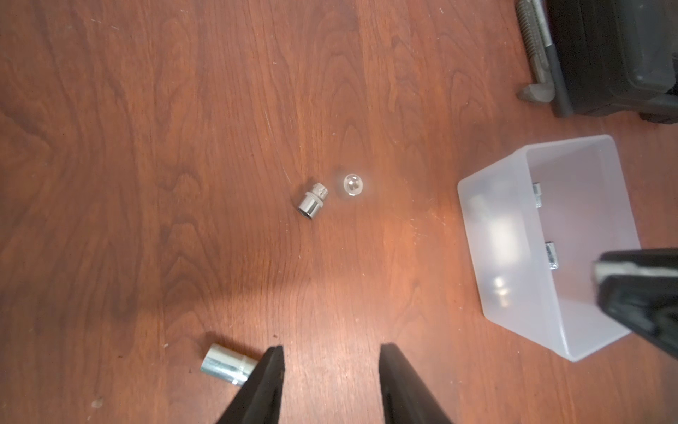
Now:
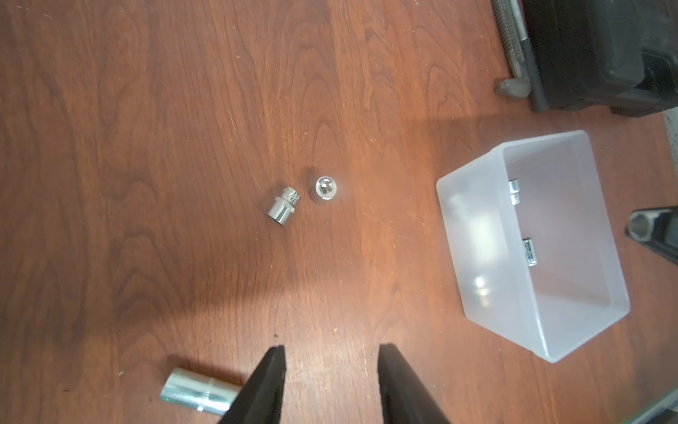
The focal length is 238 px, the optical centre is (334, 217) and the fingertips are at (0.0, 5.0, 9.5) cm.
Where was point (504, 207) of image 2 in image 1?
[527, 210]
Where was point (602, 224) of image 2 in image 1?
[628, 231]
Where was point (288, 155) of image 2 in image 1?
[317, 154]
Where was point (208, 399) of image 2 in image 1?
[241, 373]
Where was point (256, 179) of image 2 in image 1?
[288, 175]
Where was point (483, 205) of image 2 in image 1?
[504, 206]
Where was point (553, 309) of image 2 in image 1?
[575, 313]
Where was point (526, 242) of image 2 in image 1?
[548, 245]
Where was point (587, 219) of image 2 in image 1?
[611, 225]
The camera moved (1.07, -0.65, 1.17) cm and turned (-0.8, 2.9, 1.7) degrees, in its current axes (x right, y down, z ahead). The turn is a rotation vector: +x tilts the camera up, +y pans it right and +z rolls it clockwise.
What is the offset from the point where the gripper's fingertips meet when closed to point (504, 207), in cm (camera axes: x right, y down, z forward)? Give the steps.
Same point in image 1: (527, 210)
Lens distortion: small
With the camera's turn undone = (527, 210) rotated by (0.8, -2.9, -1.7) degrees = (508, 202)
Shift in y = 202 - 207 = -5 px, too small to triangulate
Depth ≈ 16.6 cm
Right of the camera ≈ 12.0 cm
Down from the camera ≈ -0.6 cm
From the fingertips = (right, down, depth) - fingertips = (12.0, -0.6, 16.6) - (0.0, 5.0, 9.5) = (12.0, -5.6, 7.1) cm
Would closing now pinch that exact spot? no
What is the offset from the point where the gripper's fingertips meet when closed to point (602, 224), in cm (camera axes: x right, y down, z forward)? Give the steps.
Same point in image 1: (628, 231)
Lens distortion: small
With the camera's turn undone = (628, 231) rotated by (0.8, -2.9, -1.7) degrees = (599, 219)
Shift in y = 219 - 224 = -5 px, too small to triangulate
Depth ≈ 19.6 cm
Right of the camera ≈ 22.3 cm
Down from the camera ≈ 0.5 cm
From the fingertips = (right, down, depth) - fingertips = (22.3, 0.5, 19.6) - (0.0, 5.0, 9.5) = (22.3, -4.5, 10.1) cm
Would closing now pinch that exact spot? no
